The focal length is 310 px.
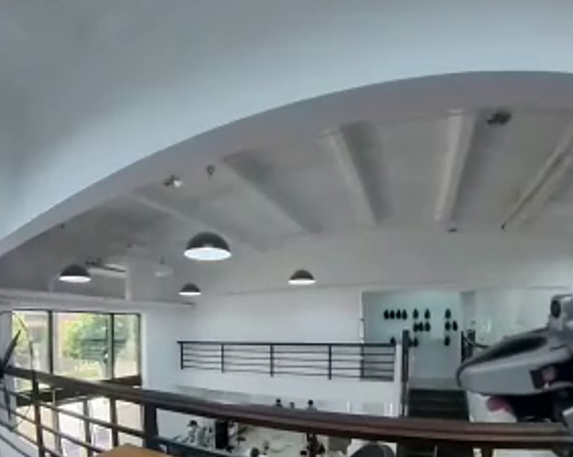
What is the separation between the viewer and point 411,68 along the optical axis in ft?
3.582

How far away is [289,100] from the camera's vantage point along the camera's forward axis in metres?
1.252

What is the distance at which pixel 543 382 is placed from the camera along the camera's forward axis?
19.2cm

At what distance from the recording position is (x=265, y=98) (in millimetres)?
1310

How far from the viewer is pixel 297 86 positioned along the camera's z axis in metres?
1.262

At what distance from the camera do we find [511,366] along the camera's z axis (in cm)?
20.9

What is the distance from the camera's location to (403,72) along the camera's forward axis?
1099 millimetres

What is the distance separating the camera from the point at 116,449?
0.930 m

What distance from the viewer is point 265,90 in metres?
1.327
